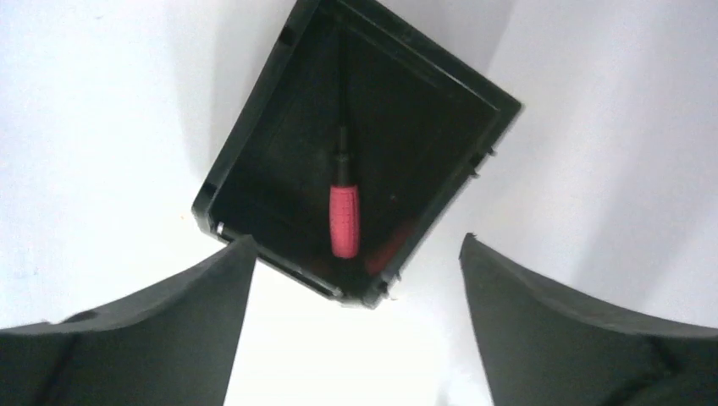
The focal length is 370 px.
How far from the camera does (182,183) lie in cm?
27.8

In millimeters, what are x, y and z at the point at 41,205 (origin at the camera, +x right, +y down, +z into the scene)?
(-251, 1, 283)

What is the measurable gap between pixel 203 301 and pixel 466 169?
0.143 metres

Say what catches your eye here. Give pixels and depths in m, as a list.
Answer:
- screwdriver (343,220): 0.259 m
- black bin (239,142): 0.190 m

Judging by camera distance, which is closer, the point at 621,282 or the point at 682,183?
the point at 682,183

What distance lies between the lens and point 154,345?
0.075m

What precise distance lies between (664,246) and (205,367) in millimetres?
356

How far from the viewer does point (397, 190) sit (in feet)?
0.882

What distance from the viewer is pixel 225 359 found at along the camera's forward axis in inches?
4.57

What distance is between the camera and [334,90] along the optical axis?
0.248m

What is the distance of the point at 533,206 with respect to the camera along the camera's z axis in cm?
28.6

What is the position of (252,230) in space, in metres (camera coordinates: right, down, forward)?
(-0.077, 0.019, 0.256)

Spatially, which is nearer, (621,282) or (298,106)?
(298,106)

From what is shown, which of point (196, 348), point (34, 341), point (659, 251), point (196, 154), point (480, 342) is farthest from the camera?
point (659, 251)

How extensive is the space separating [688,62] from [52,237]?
49.5cm

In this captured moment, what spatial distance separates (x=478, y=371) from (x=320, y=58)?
0.306 metres

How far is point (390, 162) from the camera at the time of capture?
0.862 feet

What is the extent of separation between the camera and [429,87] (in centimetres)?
24.5
